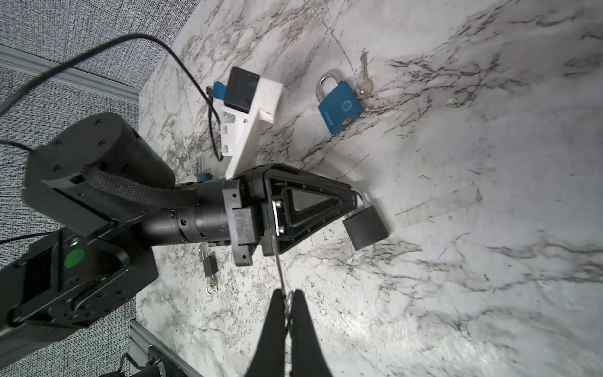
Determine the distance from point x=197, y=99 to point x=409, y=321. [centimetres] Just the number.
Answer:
48.6
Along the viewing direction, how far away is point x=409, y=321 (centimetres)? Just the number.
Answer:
18.1
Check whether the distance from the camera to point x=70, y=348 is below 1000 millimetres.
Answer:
yes
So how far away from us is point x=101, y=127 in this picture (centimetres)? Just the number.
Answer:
13.9
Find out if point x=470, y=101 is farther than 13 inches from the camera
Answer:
no
